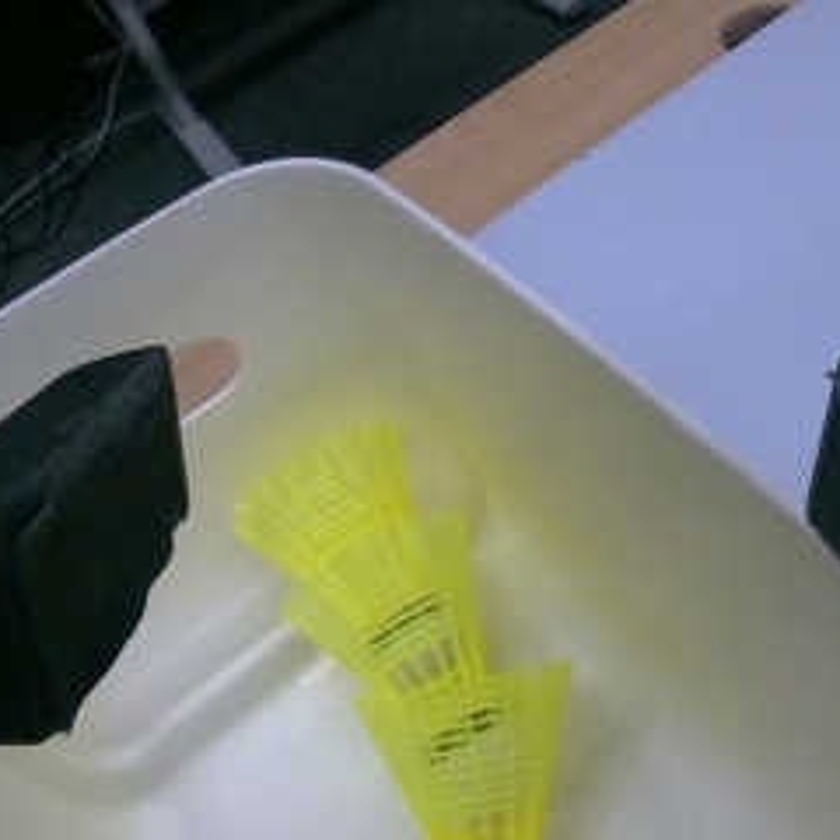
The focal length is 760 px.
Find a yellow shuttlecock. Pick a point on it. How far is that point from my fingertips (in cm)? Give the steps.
Where the fingertips would meet: at (512, 433), depth ≈ 11.2 cm
Yellow shuttlecock: at (386, 610), depth ≈ 22.8 cm
Forward = object depth - fingertip depth = 22.8 - 11.2 = 11.6 cm
Right of the fingertips ≈ -2.7 cm
Down from the fingertips ≈ 5.5 cm
Straight-line distance = √(forward² + right² + down²) = √(11.6² + (-2.7)² + 5.5²) = 13.1 cm
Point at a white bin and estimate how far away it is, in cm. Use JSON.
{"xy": [768, 726], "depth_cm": 18.4}
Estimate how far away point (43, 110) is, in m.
1.442
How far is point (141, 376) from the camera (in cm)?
9.0
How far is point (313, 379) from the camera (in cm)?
23.8
